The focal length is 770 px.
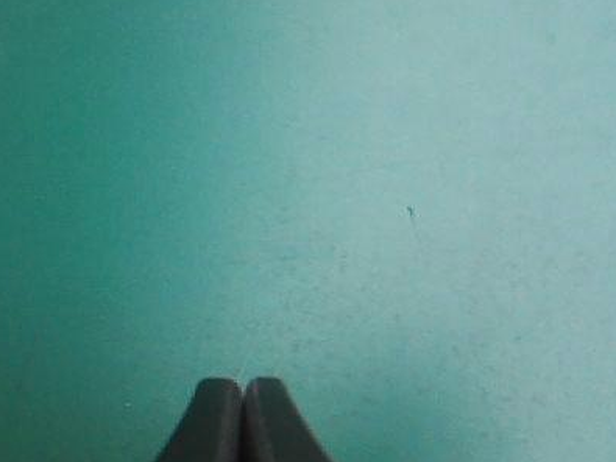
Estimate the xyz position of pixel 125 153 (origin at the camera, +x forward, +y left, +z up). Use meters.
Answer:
(0.338, 0.081, 0.035)

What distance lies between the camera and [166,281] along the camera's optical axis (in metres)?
0.324

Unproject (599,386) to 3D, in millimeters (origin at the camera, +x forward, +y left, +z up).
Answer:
(293, -105, -56)

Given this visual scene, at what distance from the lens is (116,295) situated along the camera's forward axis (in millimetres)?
325

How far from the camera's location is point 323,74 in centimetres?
33.3

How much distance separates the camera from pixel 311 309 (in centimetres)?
31.3

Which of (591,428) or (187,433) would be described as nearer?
(187,433)

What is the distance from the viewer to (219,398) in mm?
108

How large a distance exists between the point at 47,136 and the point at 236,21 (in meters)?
0.101

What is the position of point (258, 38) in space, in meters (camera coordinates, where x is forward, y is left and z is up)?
(0.341, 0.022, 0.085)

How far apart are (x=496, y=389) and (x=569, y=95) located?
0.387ft

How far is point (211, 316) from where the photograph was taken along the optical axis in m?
0.318

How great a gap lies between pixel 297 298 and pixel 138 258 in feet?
0.235

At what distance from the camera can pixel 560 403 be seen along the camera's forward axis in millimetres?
293

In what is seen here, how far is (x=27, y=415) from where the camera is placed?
0.318m

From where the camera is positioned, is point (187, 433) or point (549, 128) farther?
point (549, 128)

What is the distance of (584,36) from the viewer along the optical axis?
320 mm

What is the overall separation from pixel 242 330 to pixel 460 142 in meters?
0.116

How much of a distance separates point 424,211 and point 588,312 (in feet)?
0.230

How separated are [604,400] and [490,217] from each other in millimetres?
77
